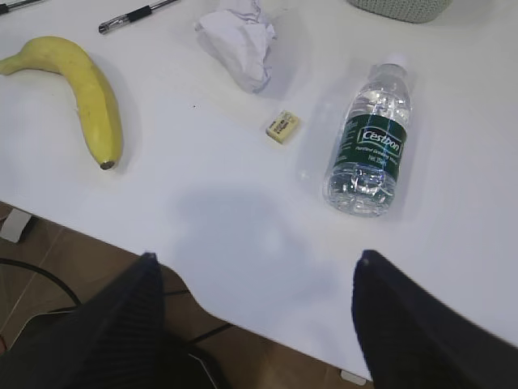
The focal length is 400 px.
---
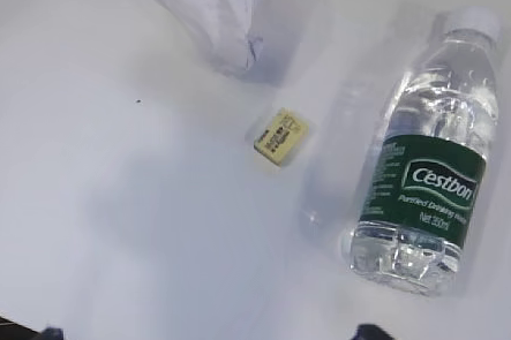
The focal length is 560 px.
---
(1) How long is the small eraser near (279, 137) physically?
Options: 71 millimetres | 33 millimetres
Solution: 33 millimetres
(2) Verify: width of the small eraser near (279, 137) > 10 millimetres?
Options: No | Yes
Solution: Yes
